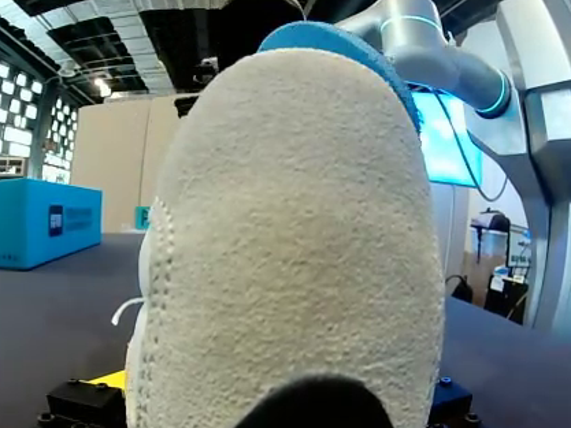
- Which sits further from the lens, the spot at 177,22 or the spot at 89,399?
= spot at 177,22
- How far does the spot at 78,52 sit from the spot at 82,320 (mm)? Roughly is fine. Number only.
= 6341
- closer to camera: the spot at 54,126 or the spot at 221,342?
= spot at 221,342
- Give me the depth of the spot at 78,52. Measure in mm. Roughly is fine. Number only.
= 3958
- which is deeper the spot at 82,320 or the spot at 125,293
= spot at 125,293
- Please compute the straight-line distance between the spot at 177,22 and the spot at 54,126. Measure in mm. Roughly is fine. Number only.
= 3370
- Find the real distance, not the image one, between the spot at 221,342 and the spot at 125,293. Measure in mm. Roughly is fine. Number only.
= 297
